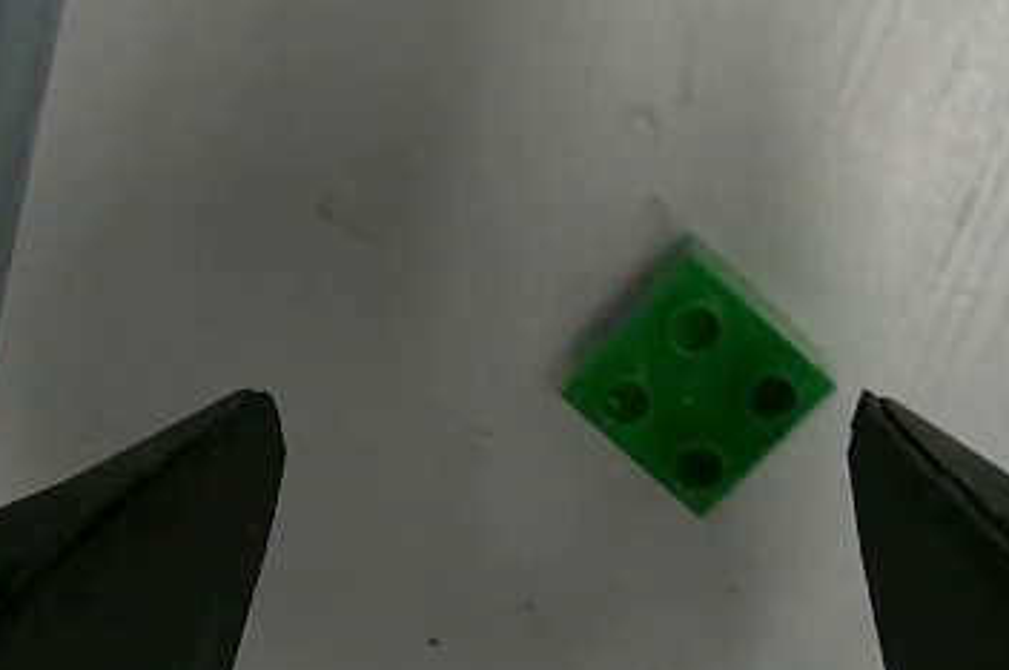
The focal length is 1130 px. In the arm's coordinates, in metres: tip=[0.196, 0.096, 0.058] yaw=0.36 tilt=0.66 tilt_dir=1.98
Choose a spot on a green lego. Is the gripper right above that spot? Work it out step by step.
Green lego: at (706, 379)
Spot straight below the gripper: (583, 320)
Error right in the image ≈ 0.020 m
Error up in the image ≈ -0.003 m
Image right, in the arm's axes = (cos(yaw), sin(yaw)) = (cos(0.36), sin(0.36)) = (0.936, 0.352)
Image up, in the arm's axes = (-sin(yaw), cos(yaw)) = (-0.352, 0.936)
Move = error right × image right + error up × image up = 0.020 × (0.936, 0.352) + (-0.003) × (-0.352, 0.936) = (0.020, 0.004) m
New position = tip + move = (0.196, 0.096) + (0.020, 0.004) = (0.216, 0.100) m
Distance to move = √(0.020² + 0.004²) = 0.02040 m
Lined up (within 0.02 m)? 0.02040 ≥ 0.02, so no
